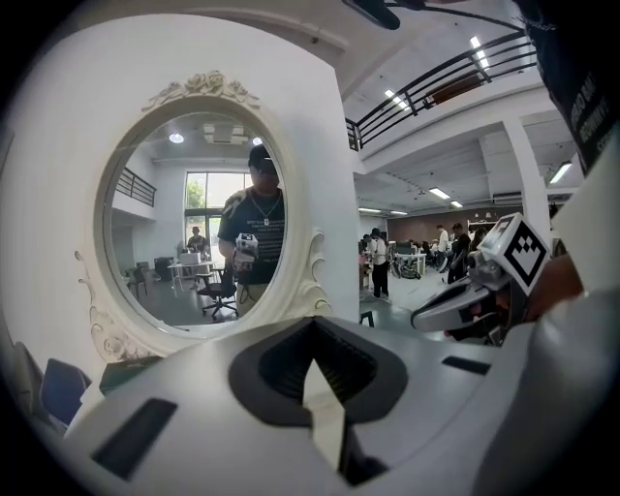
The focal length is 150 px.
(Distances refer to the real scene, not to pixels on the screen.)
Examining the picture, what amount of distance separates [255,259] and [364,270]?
4001 mm

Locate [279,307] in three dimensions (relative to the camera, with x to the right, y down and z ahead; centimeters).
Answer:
(-7.2, 13.6, 31.6)

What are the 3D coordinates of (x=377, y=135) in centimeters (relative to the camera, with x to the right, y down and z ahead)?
(133.2, -227.2, 236.7)

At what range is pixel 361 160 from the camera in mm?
2571

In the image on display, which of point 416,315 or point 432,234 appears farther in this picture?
point 432,234

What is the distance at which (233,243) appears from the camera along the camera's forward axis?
11.90 inches

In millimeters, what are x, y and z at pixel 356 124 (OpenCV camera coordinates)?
(1030, -2772, 2629)

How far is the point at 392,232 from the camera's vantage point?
203.47 inches

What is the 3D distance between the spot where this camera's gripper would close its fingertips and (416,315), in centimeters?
14.6

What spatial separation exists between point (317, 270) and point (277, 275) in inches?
3.88

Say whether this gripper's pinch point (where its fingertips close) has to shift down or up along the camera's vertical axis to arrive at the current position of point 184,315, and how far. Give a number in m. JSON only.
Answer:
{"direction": "down", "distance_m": 0.100}

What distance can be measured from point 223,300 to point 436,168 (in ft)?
13.41

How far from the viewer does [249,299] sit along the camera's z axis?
31.5 centimetres

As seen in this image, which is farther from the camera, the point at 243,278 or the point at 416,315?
the point at 243,278

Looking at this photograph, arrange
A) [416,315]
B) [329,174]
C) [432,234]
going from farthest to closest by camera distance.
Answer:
[432,234]
[329,174]
[416,315]

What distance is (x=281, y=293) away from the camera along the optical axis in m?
0.32

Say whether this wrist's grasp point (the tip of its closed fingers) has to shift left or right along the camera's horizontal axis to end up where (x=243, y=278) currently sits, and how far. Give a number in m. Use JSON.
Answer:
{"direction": "left", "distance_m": 0.160}

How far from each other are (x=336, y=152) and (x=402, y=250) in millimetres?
5590

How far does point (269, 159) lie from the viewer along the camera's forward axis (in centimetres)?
30.5

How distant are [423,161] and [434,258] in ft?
13.42

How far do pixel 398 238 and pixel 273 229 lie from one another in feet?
19.31

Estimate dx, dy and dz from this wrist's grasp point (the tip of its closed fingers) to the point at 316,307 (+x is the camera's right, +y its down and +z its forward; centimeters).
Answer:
(0.6, 10.0, 25.1)

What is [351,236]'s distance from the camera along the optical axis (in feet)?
1.49

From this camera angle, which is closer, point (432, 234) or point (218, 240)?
point (218, 240)

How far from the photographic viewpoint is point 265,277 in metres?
0.32

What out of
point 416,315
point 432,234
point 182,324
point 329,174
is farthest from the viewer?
point 432,234

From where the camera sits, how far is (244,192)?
30.3 cm
